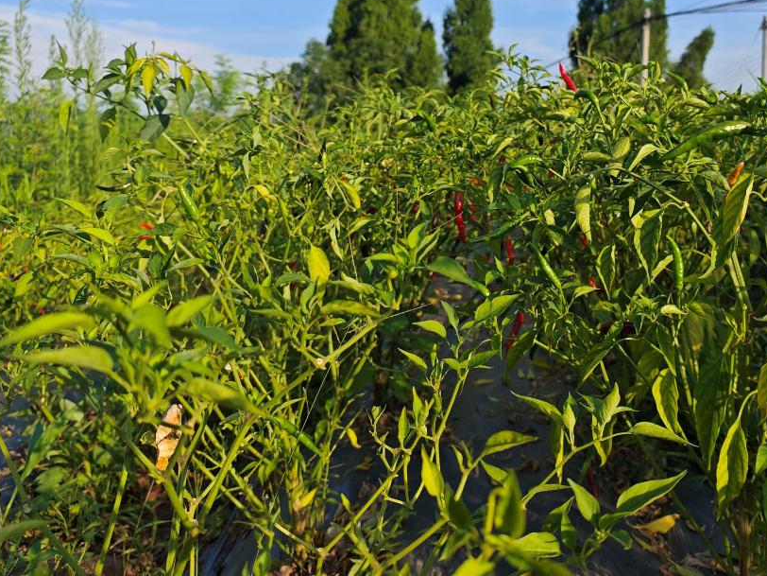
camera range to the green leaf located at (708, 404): 107 cm
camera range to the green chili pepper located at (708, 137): 104 cm
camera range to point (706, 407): 107 cm
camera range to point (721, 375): 107 cm
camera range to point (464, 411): 137 cm
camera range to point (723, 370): 107 cm
